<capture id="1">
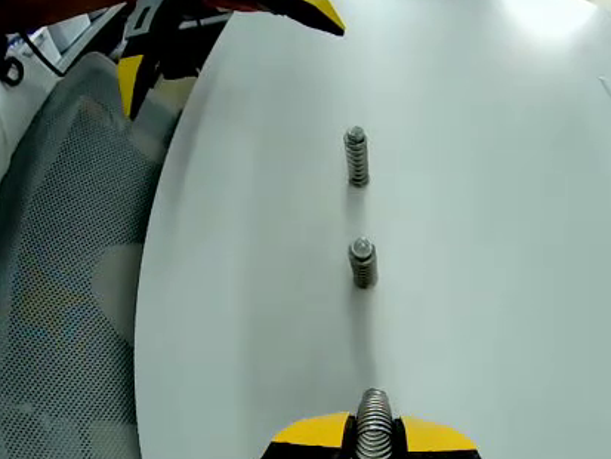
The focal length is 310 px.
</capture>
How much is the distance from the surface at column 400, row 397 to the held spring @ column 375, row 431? 0.102m
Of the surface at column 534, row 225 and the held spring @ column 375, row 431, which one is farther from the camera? the surface at column 534, row 225
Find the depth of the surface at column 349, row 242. 0.230m
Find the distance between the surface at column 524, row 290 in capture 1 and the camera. 0.186m
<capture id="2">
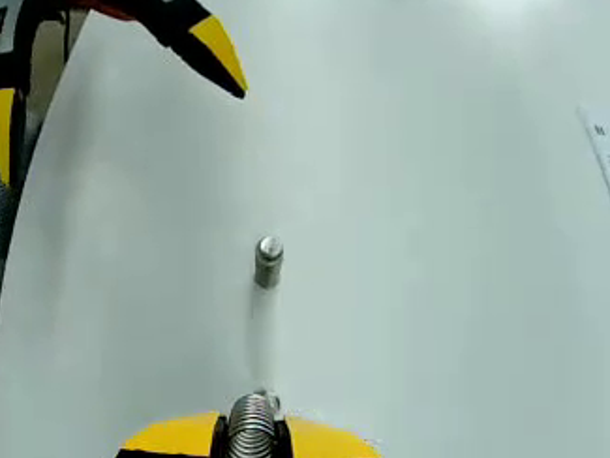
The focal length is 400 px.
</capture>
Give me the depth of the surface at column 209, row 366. 0.236m
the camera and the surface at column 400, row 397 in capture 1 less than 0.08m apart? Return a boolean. false
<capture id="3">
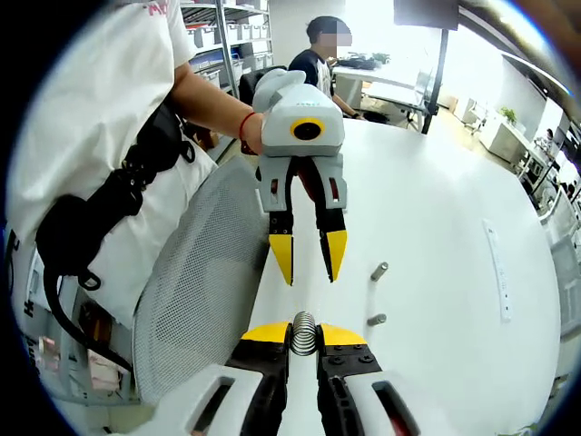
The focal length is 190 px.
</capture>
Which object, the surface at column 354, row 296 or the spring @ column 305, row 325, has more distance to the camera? the surface at column 354, row 296
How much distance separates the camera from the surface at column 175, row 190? 0.205m
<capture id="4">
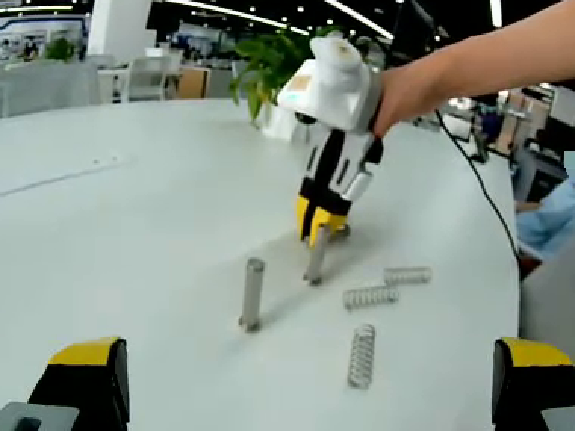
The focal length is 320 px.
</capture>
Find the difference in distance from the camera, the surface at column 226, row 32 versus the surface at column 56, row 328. 5.474m
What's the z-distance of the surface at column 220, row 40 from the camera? 5.549m
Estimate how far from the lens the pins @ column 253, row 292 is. 0.208m
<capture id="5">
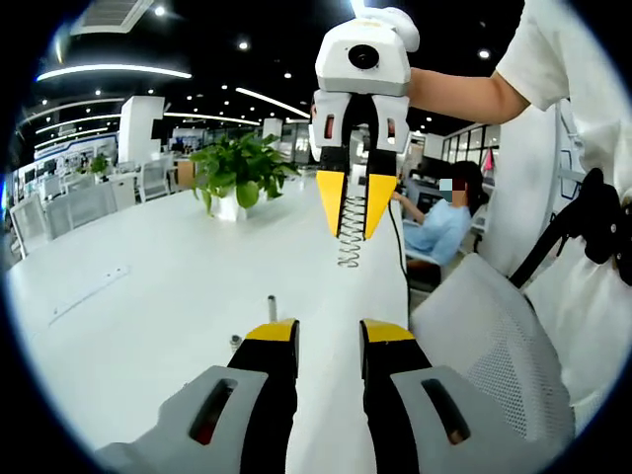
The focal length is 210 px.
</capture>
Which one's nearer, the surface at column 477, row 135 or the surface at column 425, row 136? the surface at column 477, row 135
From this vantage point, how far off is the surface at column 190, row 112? 4.629m
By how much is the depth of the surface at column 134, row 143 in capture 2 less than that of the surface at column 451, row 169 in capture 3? 0.194m
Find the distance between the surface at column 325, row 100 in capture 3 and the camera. 0.129m
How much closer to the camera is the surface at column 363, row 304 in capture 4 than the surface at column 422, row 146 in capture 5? 5.009m
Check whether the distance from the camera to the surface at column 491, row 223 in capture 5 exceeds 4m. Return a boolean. false
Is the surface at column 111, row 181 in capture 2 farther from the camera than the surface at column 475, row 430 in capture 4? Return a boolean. true
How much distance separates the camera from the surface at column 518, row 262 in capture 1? 0.196m
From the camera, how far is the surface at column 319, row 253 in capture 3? 0.358m
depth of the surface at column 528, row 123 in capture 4 3.963m
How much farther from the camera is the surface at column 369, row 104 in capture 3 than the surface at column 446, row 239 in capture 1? 2.094m
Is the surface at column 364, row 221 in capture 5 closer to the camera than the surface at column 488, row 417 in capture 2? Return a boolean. true
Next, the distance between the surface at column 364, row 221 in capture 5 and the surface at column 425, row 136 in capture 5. 6.489m
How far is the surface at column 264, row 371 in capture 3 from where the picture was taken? 0.061m
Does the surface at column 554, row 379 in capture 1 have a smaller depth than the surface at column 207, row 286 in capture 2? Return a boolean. true
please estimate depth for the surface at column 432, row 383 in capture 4 0.194m
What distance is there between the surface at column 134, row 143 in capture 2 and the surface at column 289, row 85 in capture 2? 0.141m
